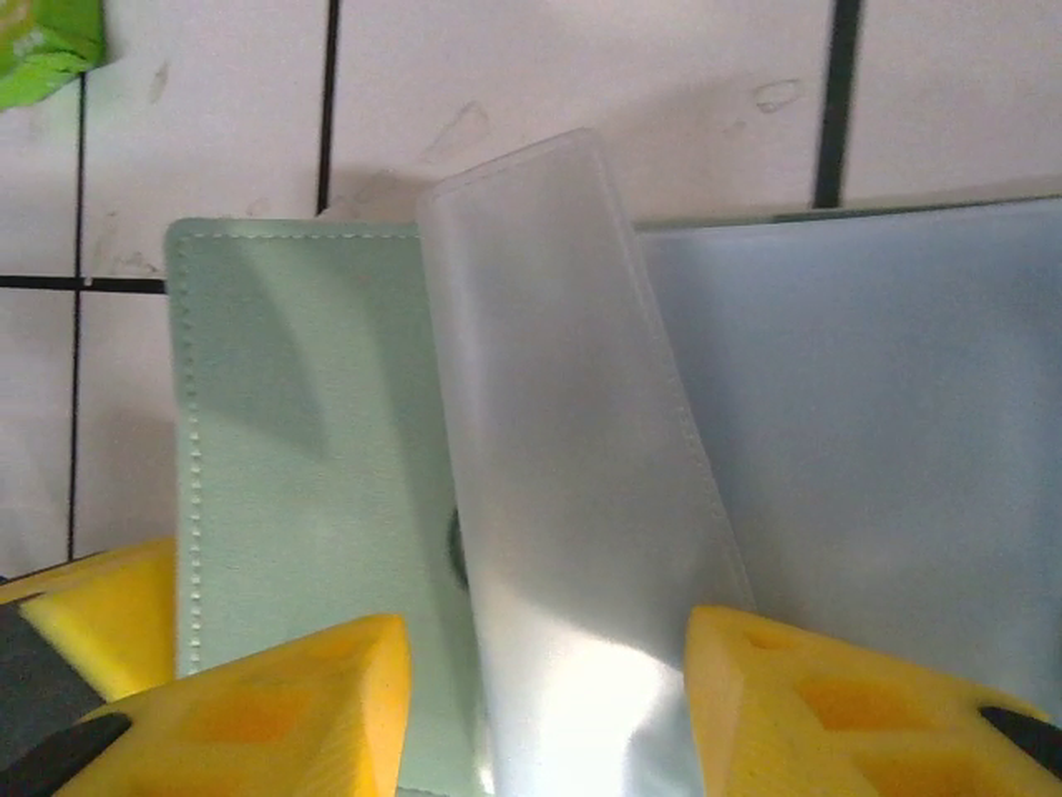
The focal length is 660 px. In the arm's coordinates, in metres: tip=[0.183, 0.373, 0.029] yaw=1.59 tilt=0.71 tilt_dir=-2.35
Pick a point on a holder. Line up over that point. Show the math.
Holder: at (299, 430)
Going straight down, the gripper lands at: (550, 644)
Error right in the image: about -0.045 m
Error up in the image: about 0.031 m
Image right, in the arm's axes = (cos(yaw), sin(yaw)) = (cos(1.59), sin(1.59)) = (-0.019, 1.000)
Image up, in the arm's axes = (-sin(yaw), cos(yaw)) = (-1.000, -0.019)
Move = error right * image right + error up * image up = -0.045 * (-0.019, 1.000) + 0.031 * (-1.000, -0.019) = (-0.030, -0.046) m
New position = tip + move = (0.183, 0.373) + (-0.030, -0.046) = (0.153, 0.327) m
Length of the move = sqrt((-0.030)^2 + (-0.046)^2) = 0.055 m
Already lined up (within 0.02 m)? 0.055 >= 0.02, so no
